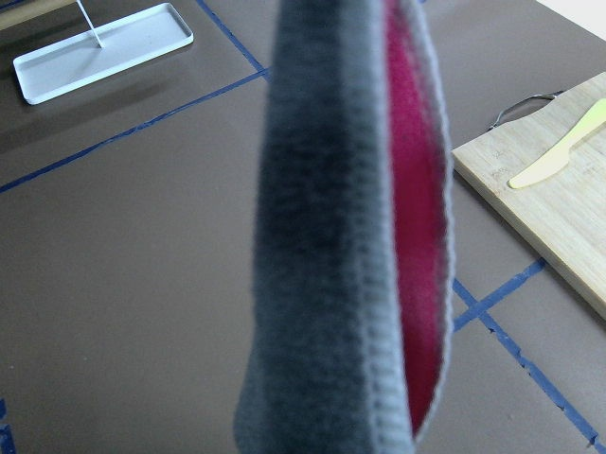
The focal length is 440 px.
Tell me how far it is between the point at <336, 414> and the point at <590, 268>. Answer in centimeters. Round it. roughly 38 cm
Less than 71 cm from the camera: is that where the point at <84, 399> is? yep
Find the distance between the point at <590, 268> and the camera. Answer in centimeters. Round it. I'd say 39 cm.
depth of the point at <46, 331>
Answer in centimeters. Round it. Close to 41 cm.
